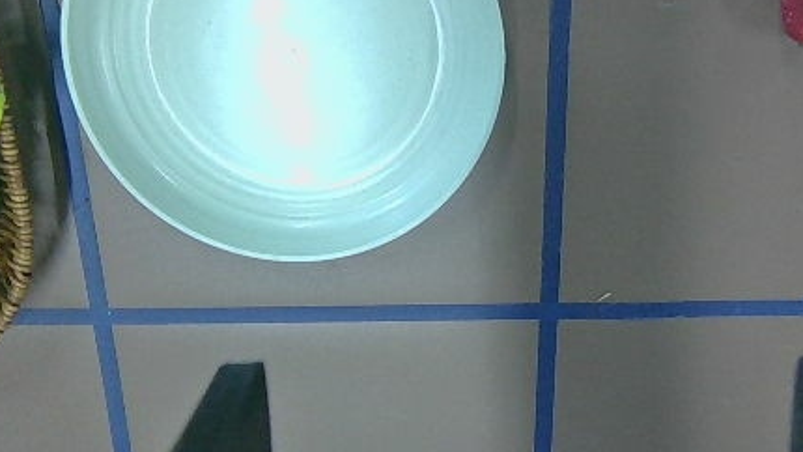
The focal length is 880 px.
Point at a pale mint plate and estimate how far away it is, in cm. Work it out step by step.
Position in the image: (284, 47)
Opposite edges: (62, 43), (503, 43)
Size in the image = 503 − 62 = 441 px
Real size ≈ 19.6 cm
Depth = focal length × real size ÷ size in the image = 880 × 19.6 ÷ 441 = 39.1 cm
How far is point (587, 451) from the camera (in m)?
0.501
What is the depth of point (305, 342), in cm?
47.2
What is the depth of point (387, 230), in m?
0.425
